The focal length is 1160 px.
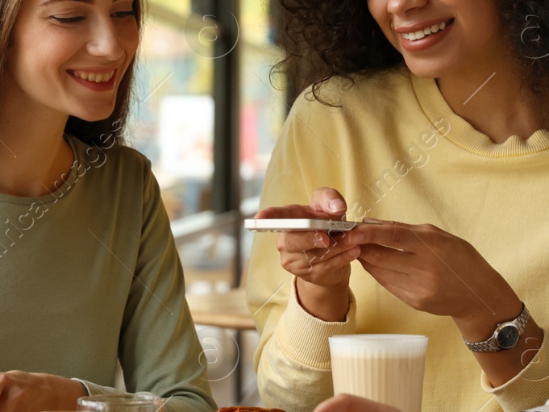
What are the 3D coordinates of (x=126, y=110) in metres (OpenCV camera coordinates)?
(-0.25, -0.16, 2.02)

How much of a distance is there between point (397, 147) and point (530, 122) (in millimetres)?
233

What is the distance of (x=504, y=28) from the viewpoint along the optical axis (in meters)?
1.92

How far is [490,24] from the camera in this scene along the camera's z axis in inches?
73.8

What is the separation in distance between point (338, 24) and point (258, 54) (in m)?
4.85

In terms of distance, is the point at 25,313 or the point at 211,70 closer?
the point at 25,313

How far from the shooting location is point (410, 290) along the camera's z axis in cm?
158

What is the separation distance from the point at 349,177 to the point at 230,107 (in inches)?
166

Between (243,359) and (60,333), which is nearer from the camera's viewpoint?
(60,333)

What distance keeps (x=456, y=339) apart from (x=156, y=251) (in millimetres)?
510

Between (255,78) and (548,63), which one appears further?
(255,78)

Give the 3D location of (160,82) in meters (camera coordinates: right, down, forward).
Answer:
(-0.48, -0.52, 4.95)

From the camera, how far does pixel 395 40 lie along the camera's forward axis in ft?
6.18

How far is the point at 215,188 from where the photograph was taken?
607 cm

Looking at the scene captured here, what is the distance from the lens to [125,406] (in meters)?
1.20

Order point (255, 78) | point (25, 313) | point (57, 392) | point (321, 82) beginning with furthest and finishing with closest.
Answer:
point (255, 78), point (321, 82), point (25, 313), point (57, 392)

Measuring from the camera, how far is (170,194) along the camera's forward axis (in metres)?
5.08

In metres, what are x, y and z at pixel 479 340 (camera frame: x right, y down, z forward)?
(0.28, 0.19, 1.60)

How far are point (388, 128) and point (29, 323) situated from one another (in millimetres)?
678

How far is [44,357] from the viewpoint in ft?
5.74

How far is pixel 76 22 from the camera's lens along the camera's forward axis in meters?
1.79

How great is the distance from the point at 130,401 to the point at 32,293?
61 centimetres

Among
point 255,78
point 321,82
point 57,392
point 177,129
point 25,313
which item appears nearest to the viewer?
point 57,392
